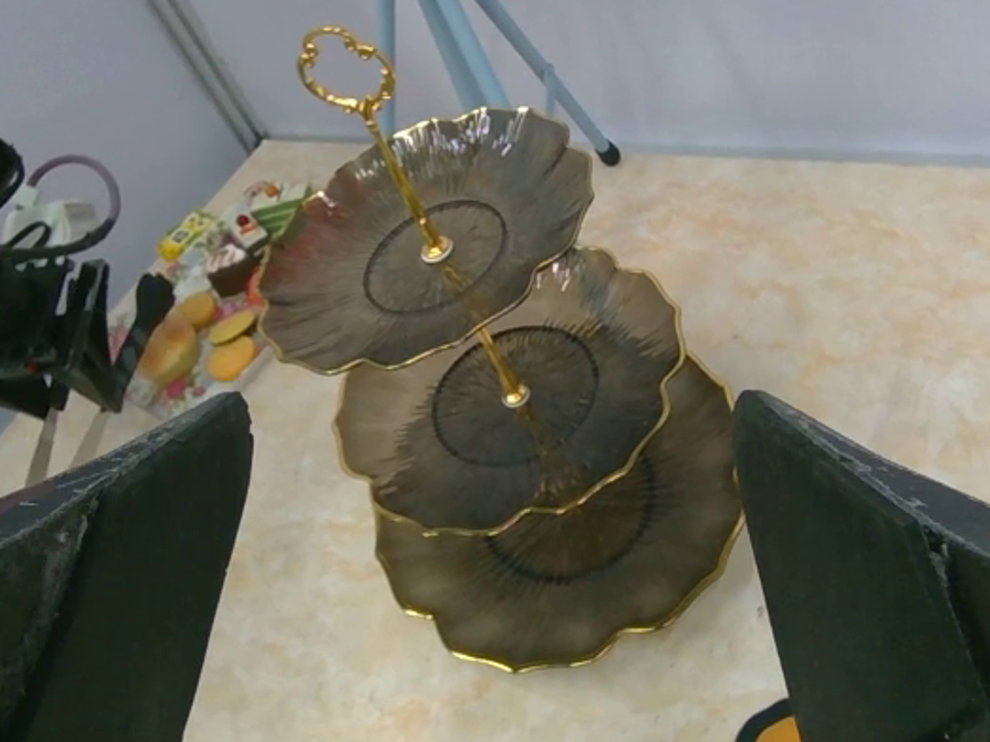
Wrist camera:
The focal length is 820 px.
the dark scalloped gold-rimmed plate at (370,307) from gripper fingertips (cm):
24.3
